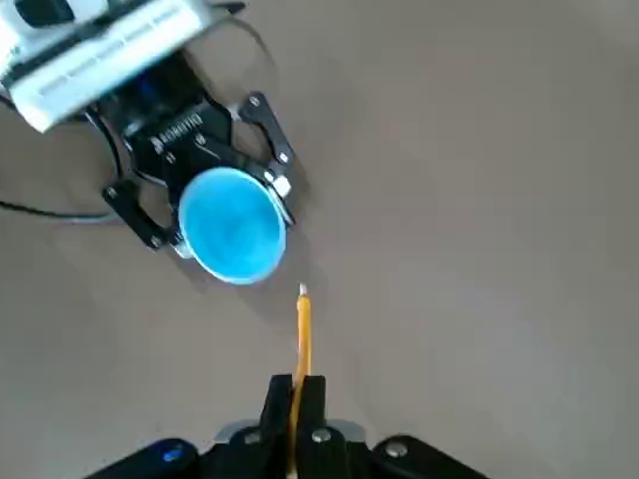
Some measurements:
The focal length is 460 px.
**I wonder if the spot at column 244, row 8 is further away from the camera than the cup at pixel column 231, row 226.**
Yes.

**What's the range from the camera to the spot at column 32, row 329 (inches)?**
16.1 inches.

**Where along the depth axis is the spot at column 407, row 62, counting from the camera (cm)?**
39.8 centimetres.

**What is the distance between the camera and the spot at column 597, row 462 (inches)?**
15.4 inches.

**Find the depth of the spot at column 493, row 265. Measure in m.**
0.395 metres.

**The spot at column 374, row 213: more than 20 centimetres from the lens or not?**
Yes.

